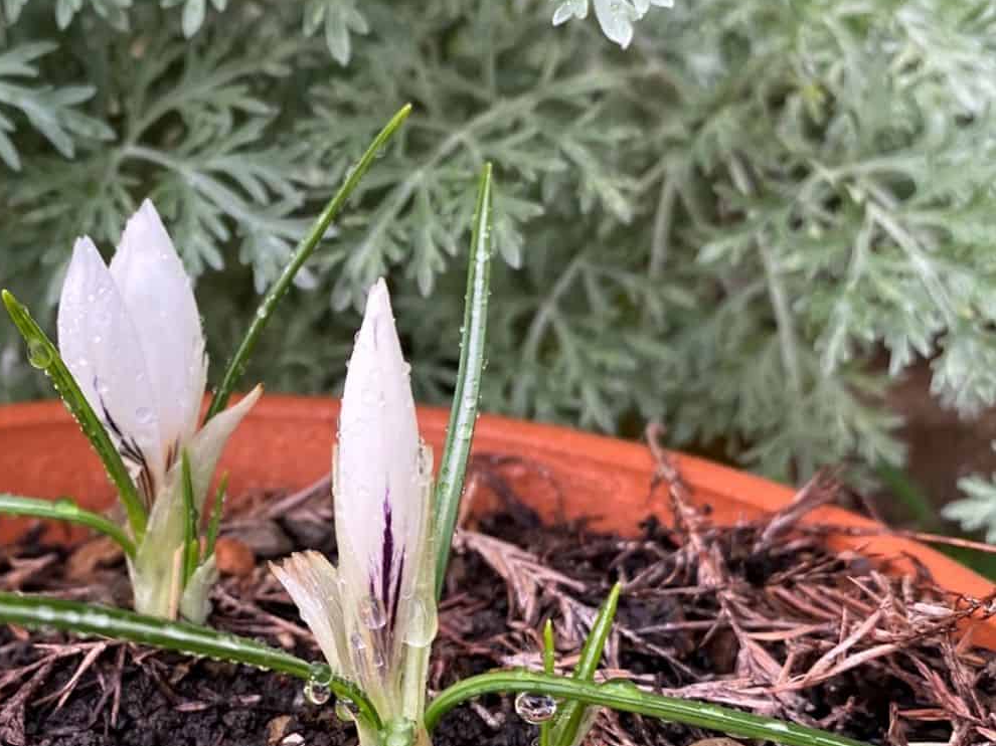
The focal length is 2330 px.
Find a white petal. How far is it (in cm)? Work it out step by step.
Pixel: (378, 471)
Edges: (378, 281), (378, 624)
Apparent size = 624 - 281 = 343 px
Real size ≈ 3.5 cm
Depth = focal length * real size / apparent size = 2330 * 3.5 / 343 = 23.8 cm
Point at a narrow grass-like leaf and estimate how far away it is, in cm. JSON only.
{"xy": [70, 623], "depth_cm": 21.9}
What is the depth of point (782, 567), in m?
0.30
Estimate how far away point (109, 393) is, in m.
0.27
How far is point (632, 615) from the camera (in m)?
0.30
